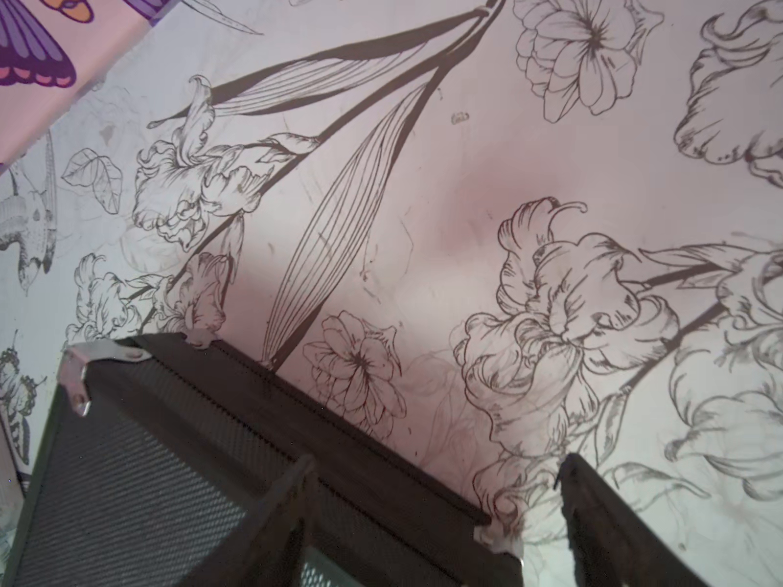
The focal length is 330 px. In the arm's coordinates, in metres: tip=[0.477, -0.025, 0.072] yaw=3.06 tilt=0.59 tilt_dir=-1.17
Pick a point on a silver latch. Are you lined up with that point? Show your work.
Silver latch: pixel (102, 349)
Spot straight below the gripper: (478, 412)
Offset right in the image ≈ -0.157 m
Offset up in the image ≈ 0.026 m
Image right, in the arm's axes = (cos(yaw), sin(yaw)) = (cos(3.06), sin(3.06)) = (-0.997, 0.082)
Image up, in the arm's axes = (-sin(yaw), cos(yaw)) = (-0.082, -0.997)
Move = offset right * image right + offset up * image up = -0.157 * (-0.997, 0.082) + 0.026 * (-0.082, -0.997) = (0.154, -0.039) m
New position = tip + move = (0.477, -0.025) + (0.154, -0.039) = (0.631, -0.064) m
Distance to move = sqrt(0.154^2 + (-0.039)^2) = 0.159 m
Lined up (within 0.02 m)? 0.159 >= 0.02, so no
